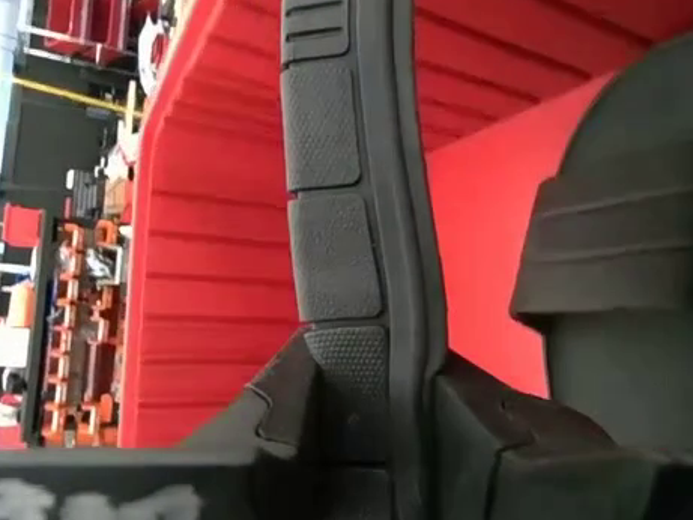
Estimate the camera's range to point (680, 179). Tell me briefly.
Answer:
0.18 m or so.
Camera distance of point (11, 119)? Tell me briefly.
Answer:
4.14 m.
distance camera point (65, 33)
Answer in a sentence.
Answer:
That's 4.03 m.
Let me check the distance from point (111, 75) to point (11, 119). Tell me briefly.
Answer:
Around 0.96 m.
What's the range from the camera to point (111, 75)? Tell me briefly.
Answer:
Approximately 4.44 m.
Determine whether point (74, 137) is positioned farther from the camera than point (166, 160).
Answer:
yes
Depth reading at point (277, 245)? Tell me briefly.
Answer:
Roughly 0.40 m from the viewpoint.
